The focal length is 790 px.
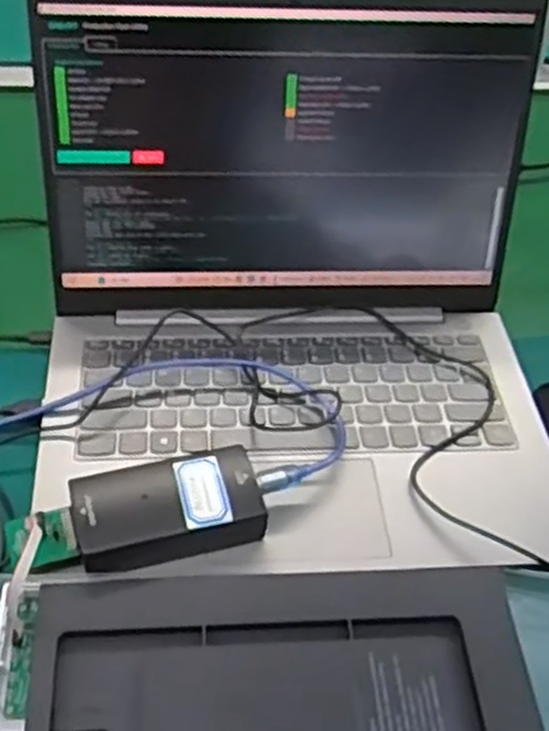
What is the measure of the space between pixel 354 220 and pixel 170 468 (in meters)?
0.238

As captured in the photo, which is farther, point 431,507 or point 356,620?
point 431,507

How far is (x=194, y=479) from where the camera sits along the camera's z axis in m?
0.438

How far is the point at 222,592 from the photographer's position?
16.07 inches

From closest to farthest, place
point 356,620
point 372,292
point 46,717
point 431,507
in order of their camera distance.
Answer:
point 46,717 < point 356,620 < point 431,507 < point 372,292

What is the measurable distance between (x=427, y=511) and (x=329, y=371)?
4.93 inches

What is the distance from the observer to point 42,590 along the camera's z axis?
1.325ft

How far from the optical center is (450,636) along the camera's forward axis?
40.4 centimetres

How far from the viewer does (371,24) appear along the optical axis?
1.727 ft

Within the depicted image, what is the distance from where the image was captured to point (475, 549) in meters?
0.455

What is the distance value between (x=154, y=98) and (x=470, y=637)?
0.381m

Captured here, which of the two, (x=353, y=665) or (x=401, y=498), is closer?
(x=353, y=665)

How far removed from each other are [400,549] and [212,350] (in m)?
0.195

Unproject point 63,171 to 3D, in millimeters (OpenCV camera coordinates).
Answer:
(-141, -128, 539)

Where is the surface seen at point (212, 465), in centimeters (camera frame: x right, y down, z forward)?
(-3.6, 5.8, 44.8)

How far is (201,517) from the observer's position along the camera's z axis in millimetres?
422

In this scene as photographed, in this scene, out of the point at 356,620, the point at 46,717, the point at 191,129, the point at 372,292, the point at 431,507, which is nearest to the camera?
the point at 46,717

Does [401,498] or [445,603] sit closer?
[445,603]

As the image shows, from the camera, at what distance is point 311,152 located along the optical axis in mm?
555

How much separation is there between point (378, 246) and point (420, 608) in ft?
0.900

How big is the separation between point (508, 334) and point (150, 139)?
0.292 meters

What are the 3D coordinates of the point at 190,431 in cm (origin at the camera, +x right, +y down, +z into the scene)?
(-5.4, 4.2, 50.2)

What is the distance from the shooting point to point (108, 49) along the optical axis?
51.4 cm
